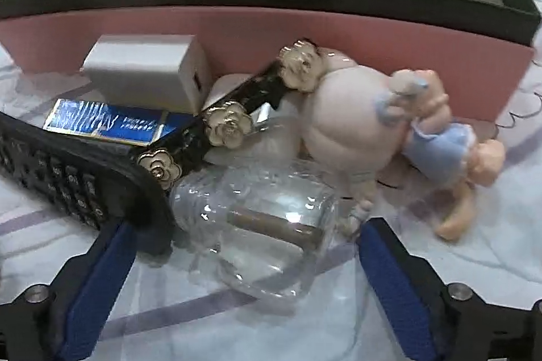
If this photo were placed immediately to the left of another photo, would the black remote be closer to the join than to this photo's outer edge?
No.
When the blue packet seen at (x=104, y=120) is spotted after the flowered black hair clip during a straight side-to-side glance across the photo, toward which side, left or right, is the glance moving?
Left.
Which edge should a side-to-side scan start from, right or left, if the white charger block seen at (x=144, y=72) is meant to come after the black remote?
Left.
To nest the flowered black hair clip onto the blue packet seen at (x=104, y=120), which horizontal direction must the flowered black hair clip move as the camera sees it: right or left?
Left.
To list the white charger block seen at (x=144, y=72) ahead of the doll when naming things across the image from one edge to the other, which edge, left or right, do you begin at?
Left.
If a waterline drawn on the image rose steadily from its bottom edge, which of the black remote or the white charger block seen at (x=144, y=72) would it reach last?
The white charger block.
